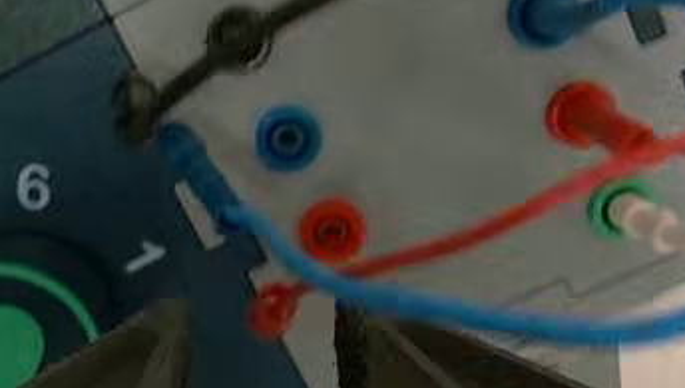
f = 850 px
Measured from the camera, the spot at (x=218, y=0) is 16.9 centimeters away.
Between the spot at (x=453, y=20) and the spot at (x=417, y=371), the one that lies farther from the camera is the spot at (x=453, y=20).
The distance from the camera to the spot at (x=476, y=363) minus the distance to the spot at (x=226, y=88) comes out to -6.8 centimeters.
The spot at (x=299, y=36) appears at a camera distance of 17.3 centimeters.
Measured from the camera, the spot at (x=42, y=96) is 17.1 centimeters away.
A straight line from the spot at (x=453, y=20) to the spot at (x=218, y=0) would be 4.8 centimeters long.
